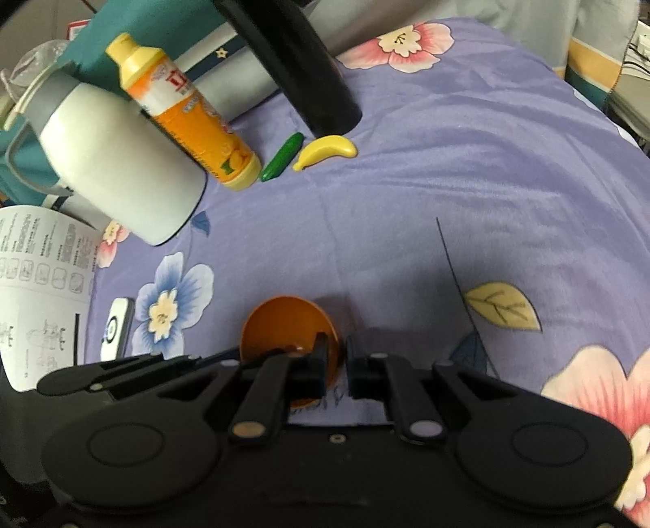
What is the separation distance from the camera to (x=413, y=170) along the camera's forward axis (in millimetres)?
246

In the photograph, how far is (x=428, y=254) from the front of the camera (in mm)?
210

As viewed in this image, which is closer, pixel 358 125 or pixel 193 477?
pixel 193 477

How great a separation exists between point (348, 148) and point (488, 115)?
0.143 metres

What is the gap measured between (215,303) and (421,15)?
0.481 m

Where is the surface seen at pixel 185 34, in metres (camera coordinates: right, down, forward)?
(-0.187, -0.290, 0.253)

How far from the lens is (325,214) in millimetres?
270

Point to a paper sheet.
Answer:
(37, 284)

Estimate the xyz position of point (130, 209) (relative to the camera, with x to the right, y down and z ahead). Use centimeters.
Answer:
(-27.7, -8.0, 33.1)

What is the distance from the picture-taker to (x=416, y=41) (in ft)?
1.075

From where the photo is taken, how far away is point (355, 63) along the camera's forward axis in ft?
1.177

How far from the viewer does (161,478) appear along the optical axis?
3.6cm

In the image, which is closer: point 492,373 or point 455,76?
point 492,373

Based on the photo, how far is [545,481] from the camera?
0.108ft

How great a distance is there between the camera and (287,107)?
1.285 ft

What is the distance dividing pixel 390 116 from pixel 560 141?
175 mm

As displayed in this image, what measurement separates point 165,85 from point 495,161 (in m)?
0.309

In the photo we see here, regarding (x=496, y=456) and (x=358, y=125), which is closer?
(x=496, y=456)
